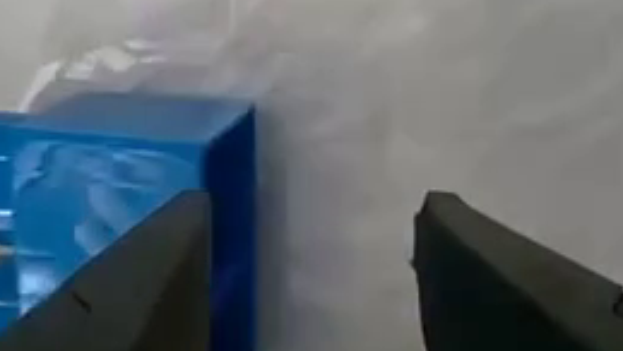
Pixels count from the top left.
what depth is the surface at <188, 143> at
approximately 0.123 m

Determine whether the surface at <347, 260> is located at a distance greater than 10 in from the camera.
nope

